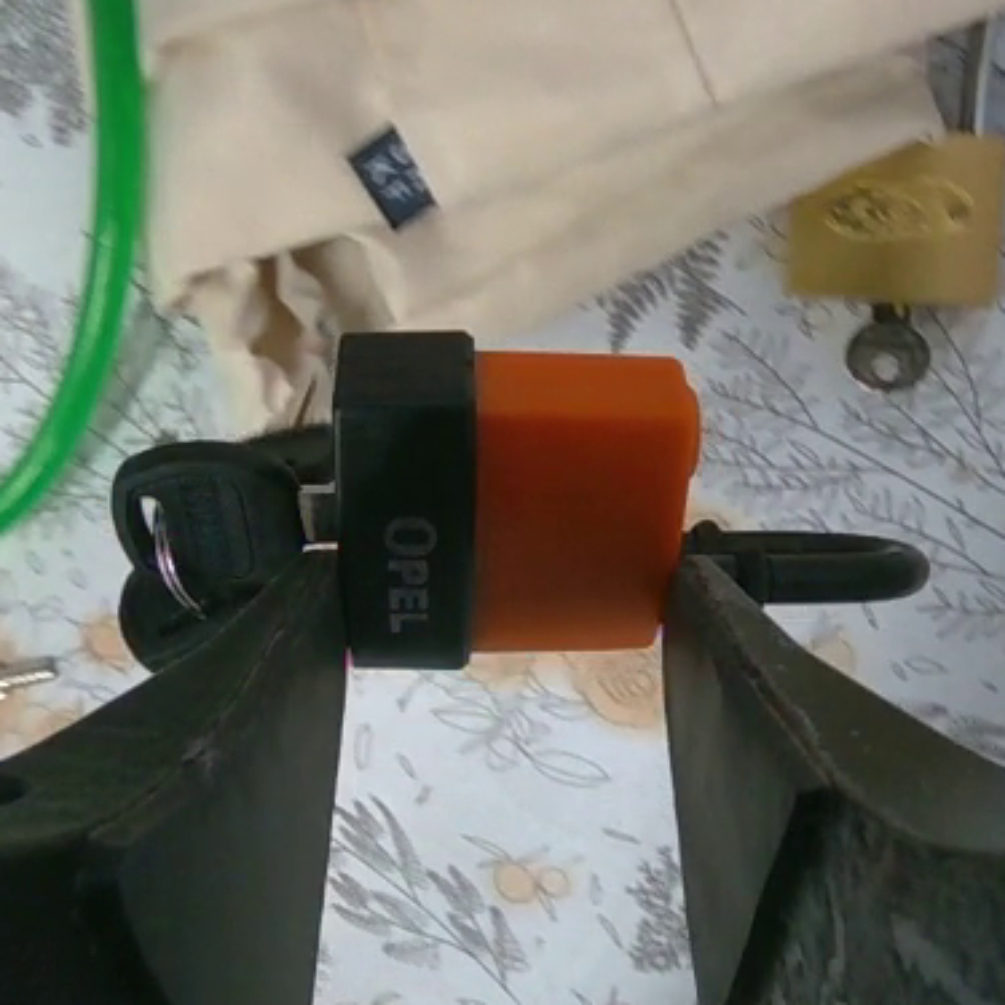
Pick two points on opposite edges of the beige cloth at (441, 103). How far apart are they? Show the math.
Real size: about 18.3 cm
Endpoints: (154, 103), (931, 103)
Size in pixels = 931 - 154 = 777 px
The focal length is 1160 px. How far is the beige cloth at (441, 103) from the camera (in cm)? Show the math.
Distance = focal length * real size / size in pixels = 1160 * 18.3 / 777 = 27.3 cm
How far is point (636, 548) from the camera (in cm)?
13.9
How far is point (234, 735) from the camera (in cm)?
8.8
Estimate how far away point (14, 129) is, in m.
0.338
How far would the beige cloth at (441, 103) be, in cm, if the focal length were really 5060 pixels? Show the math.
Distance = focal length * real size / size in pixels = 5060 * 18.3 / 777 = 119.2 cm
